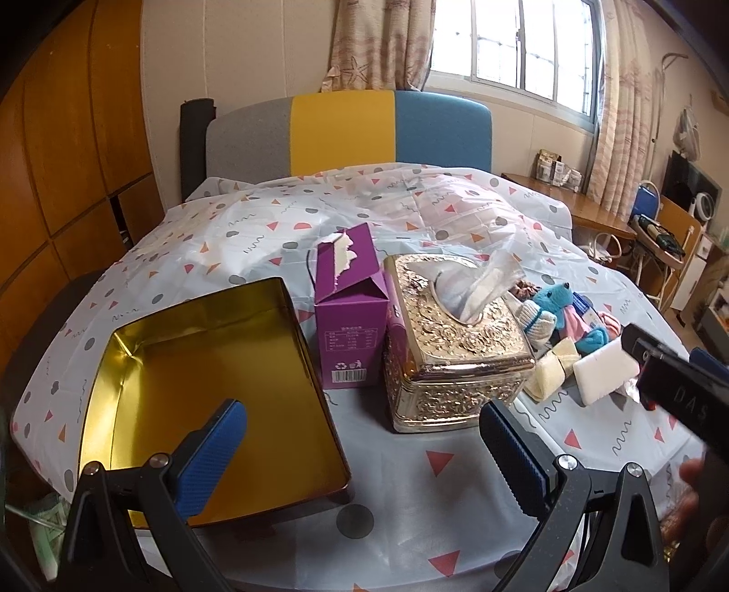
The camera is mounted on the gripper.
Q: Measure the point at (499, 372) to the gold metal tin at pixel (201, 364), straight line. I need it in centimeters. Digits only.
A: 33.4
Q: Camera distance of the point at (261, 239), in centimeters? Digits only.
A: 54.1
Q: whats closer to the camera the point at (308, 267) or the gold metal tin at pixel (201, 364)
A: gold metal tin at pixel (201, 364)
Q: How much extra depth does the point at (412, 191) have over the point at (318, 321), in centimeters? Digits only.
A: 50.3
